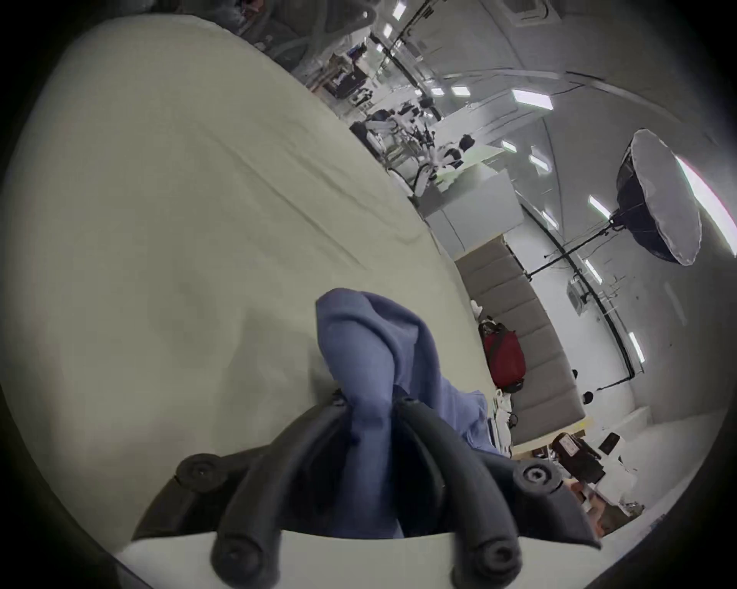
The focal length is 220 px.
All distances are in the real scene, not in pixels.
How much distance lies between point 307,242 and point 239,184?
83 mm

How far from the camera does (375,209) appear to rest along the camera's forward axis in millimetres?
425

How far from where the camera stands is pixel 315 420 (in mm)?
74

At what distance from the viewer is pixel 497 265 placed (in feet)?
3.646

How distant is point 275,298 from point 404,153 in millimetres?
4084

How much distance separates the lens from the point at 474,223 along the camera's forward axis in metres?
3.104

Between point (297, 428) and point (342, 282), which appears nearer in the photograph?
point (297, 428)

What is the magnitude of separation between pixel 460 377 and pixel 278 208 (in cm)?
43.3

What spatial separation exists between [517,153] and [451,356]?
784.9 cm

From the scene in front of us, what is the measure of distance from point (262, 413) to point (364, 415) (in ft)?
0.177

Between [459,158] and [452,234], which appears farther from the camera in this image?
[452,234]

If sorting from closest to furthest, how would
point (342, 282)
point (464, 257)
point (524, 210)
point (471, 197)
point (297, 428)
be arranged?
1. point (297, 428)
2. point (342, 282)
3. point (464, 257)
4. point (471, 197)
5. point (524, 210)

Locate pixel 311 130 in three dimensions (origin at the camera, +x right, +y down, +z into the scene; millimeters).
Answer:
(-116, -332, 351)

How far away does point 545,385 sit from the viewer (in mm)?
696

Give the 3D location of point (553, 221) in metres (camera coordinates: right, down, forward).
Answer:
(6.793, -2.715, 5.874)

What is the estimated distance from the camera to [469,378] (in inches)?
17.94

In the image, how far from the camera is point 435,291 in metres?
0.523

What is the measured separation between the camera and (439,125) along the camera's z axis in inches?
168.69

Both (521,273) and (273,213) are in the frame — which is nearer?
(273,213)

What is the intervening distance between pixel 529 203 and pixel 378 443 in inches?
357.07

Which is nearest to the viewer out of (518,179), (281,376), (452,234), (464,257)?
(281,376)

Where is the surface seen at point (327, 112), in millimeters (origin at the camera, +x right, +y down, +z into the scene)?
(-149, -658, 597)

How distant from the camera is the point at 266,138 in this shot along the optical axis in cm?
20.9
